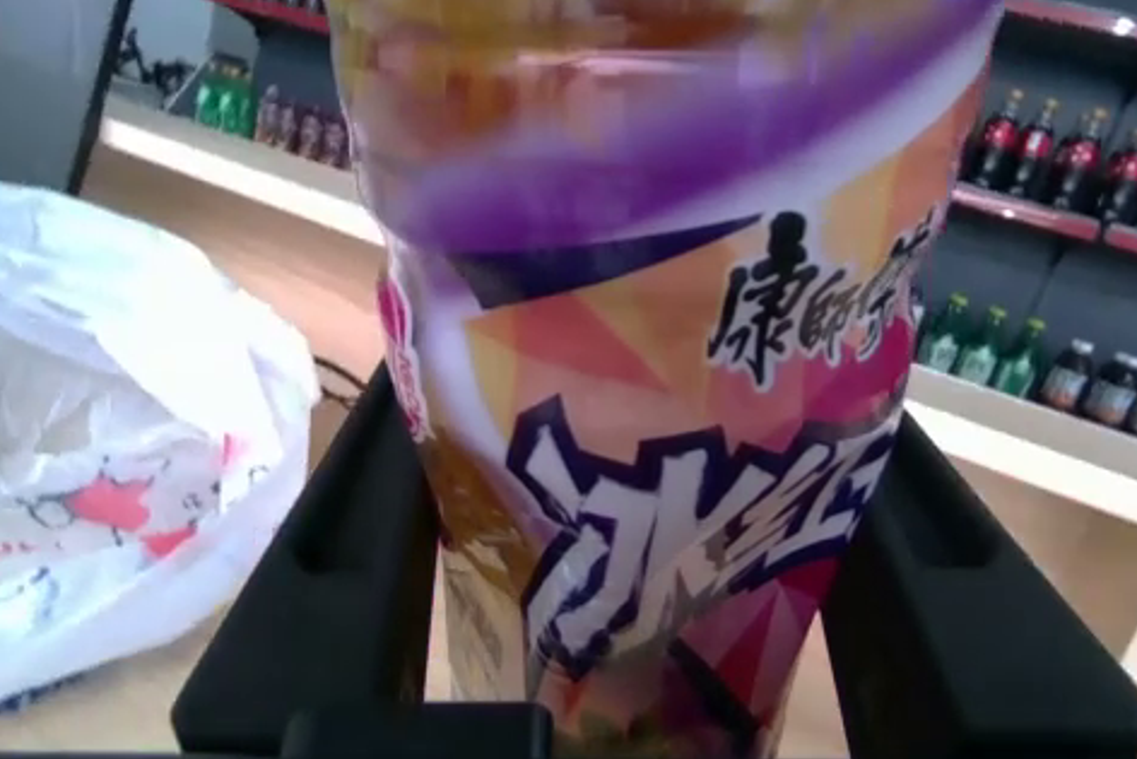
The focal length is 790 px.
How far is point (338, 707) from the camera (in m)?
0.065
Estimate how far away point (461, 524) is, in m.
0.088
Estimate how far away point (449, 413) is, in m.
0.078
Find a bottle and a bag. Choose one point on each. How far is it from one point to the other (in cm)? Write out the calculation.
Bottle: at (1034, 150), depth ≈ 158.8 cm
Bag: at (56, 391), depth ≈ 47.9 cm
Difference in the image plane ≈ 135.1 cm
Depth difference = 158.8 - 47.9 = 110.9 cm
Straight-line distance = √(difference in the image plane² + depth difference²) = √(135.1² + 110.9²) = 174.8 cm
